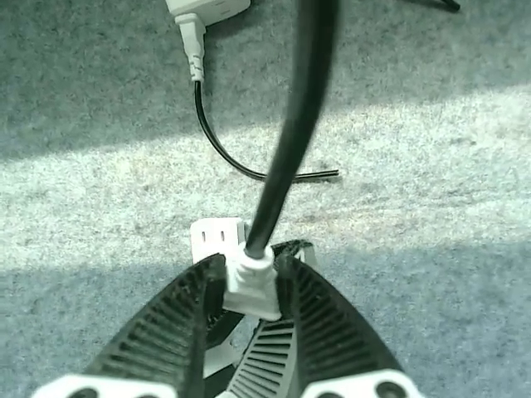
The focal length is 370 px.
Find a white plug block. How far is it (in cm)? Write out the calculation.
Location: (212, 12)
Edge pixels: (170, 12), (239, 12)
Size in pixels = 239 - 170 = 69 px
Real size ≈ 4.3 cm
Distance from the camera = focal length × real size / size in pixels = 370 × 4.3 / 69 = 23.1 cm
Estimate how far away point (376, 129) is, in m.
0.231
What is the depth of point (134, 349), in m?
0.084
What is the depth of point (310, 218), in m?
0.237
